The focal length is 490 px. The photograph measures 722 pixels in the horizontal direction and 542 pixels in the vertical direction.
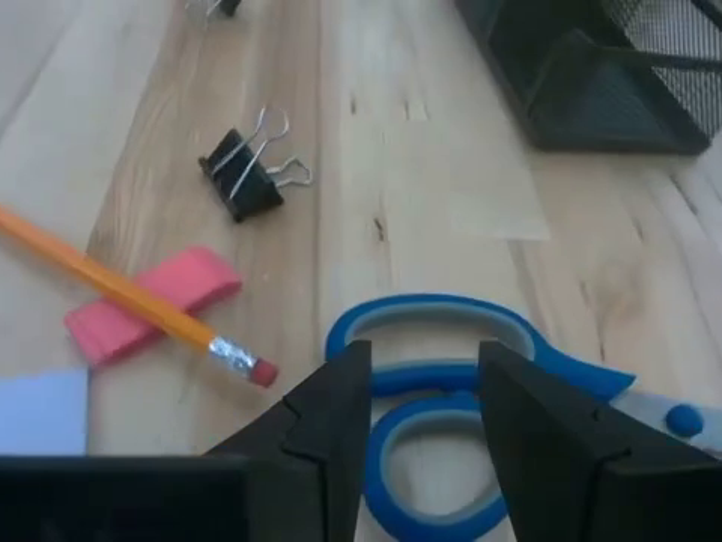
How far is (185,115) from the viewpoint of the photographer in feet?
0.699

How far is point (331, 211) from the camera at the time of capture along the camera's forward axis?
0.192 meters

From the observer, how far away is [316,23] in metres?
0.273

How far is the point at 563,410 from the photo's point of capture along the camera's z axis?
0.070m

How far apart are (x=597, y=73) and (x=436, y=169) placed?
78 mm

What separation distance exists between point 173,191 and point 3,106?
0.274ft

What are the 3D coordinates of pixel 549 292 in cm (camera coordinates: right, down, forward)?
(7.2, 0.8, 18.3)

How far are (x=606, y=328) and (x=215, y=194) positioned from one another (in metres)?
0.156

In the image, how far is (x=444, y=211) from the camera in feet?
0.659

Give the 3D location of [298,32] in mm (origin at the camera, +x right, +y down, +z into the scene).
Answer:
(-34, -129, 265)

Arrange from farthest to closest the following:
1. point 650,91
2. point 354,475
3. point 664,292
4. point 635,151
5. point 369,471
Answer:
point 635,151, point 650,91, point 664,292, point 369,471, point 354,475

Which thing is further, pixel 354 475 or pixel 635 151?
pixel 635 151

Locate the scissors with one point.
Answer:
(468,393)

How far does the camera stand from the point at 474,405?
141 mm

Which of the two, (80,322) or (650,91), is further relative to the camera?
(650,91)

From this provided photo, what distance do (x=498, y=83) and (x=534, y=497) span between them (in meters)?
0.237

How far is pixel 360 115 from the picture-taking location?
0.757 feet

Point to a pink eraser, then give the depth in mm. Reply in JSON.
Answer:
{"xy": [194, 277], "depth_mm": 161}

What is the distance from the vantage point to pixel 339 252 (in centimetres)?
18.1
